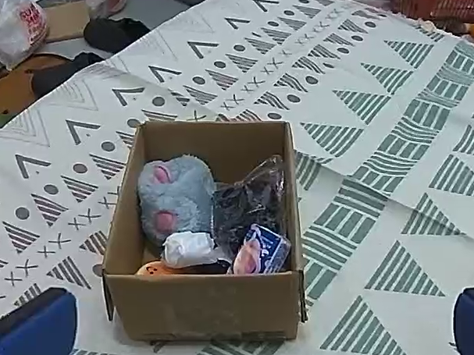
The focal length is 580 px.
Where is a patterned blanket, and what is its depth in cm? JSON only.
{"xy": [449, 171], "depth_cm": 65.3}
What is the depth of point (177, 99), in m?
0.73
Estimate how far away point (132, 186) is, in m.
0.52
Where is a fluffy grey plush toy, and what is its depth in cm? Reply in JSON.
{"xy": [176, 192], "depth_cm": 52.7}
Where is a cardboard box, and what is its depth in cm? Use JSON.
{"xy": [171, 308], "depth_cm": 44.2}
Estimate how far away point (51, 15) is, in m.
1.63
